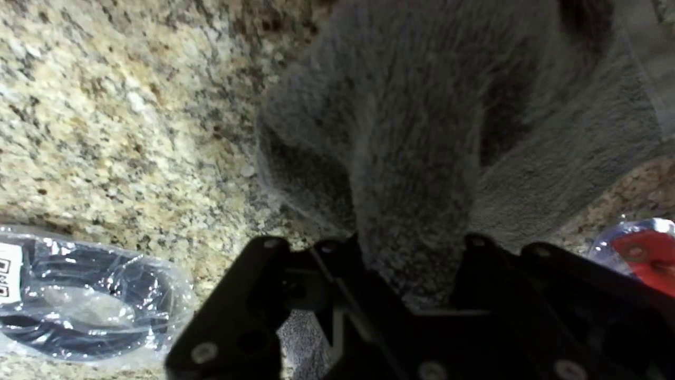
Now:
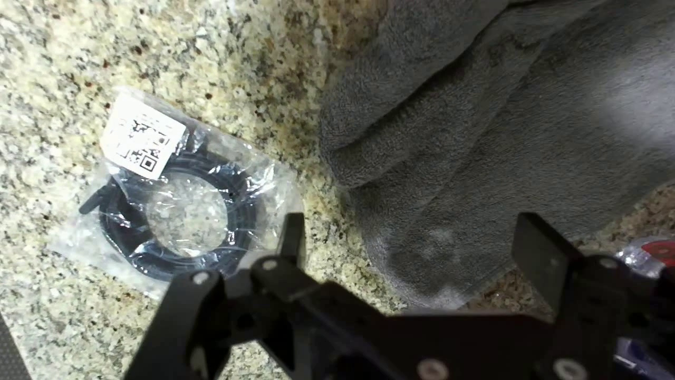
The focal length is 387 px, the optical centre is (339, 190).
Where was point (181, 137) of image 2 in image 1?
[21, 256]
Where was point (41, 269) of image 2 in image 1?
out of view
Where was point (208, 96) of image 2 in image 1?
[41, 192]
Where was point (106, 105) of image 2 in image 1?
out of view
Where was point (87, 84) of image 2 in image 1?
out of view
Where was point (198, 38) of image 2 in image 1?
out of view
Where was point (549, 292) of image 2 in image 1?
on the gripper
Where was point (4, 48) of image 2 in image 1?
out of view
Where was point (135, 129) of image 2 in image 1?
out of view
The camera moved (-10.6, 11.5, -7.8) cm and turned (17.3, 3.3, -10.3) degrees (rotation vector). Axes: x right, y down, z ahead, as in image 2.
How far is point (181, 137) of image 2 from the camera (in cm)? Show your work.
Match in image 1: (21, 256)
Lens distortion: small
Without the rotation = (21, 256) rotated by (-17.3, -3.3, 10.3) degrees = (-66, 322)
Parallax in x = -66 − 181 = -247 px
Pixels from centre = -66 − 339 = -405 px
Depth = (focal length × move right − pixels from centre × move ahead) / parallax = (387 × (-10.6) − (-405) × (-7.8)) / (-247) = (-4102.2 − 3159) / (-247) = -7261.2 / (-247) = 29.4 cm
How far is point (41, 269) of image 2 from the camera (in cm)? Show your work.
Match in image 1: out of view, so can't triangulate
Estimated depth ≈ 36.7 cm
